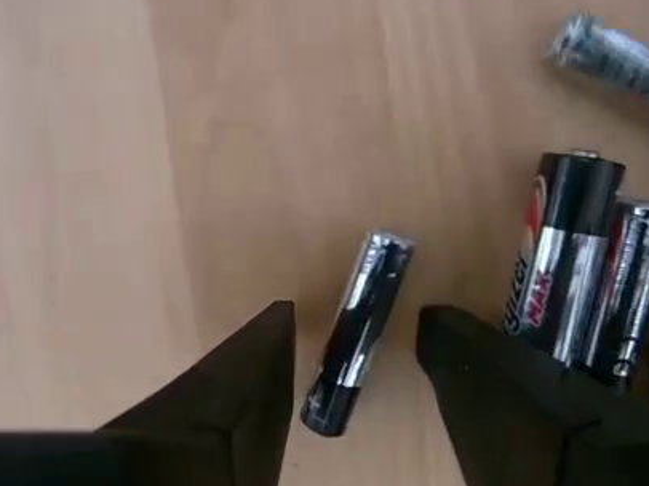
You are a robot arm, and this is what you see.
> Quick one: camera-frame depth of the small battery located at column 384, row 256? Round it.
3 inches
